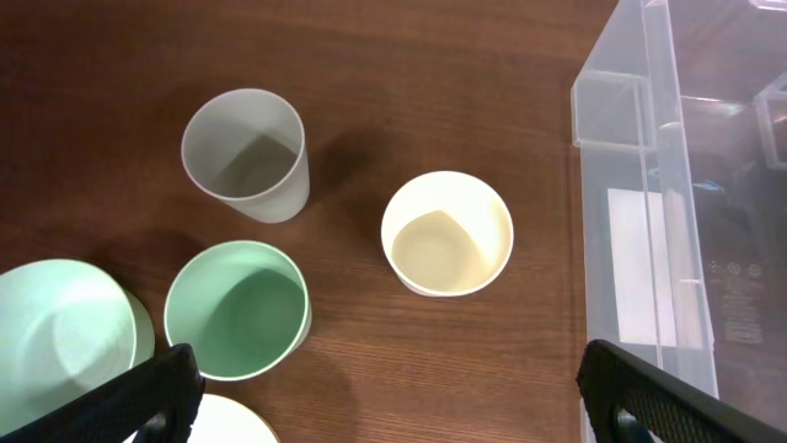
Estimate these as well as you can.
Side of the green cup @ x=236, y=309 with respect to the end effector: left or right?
left
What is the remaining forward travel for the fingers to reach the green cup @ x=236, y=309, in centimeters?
about 16.1cm
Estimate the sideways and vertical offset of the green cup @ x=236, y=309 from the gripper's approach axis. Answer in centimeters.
left by 11.4cm; down by 11.2cm
